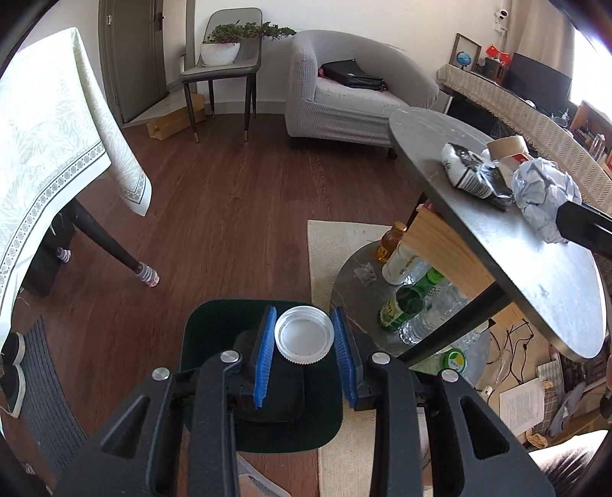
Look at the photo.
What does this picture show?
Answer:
A gripper holds a round white lid-like object over a dark bin in a living room with a wooden floor, an armchair, a potted plant on a chair and a grey table with crumpled items on it.
Which is further off, the spot at (x=147, y=244) or the grey armchair near (x=344, y=99)?
Answer:
the grey armchair near (x=344, y=99)
Estimate how far from the lens the white plastic lid near (x=303, y=337) is.
Answer:
about 12.8 cm
How much distance lies between the white plastic lid near (x=303, y=337) and the grey armchair near (x=344, y=99), point to point?
Answer:
about 104.4 cm
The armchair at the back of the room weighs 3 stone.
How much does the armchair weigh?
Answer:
3 stone
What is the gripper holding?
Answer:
A round white lid-like object
How far is the rug near (x=329, y=245) from me, looking through this camera?
Answer:
about 78.4 cm
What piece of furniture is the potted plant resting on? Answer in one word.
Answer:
Chair
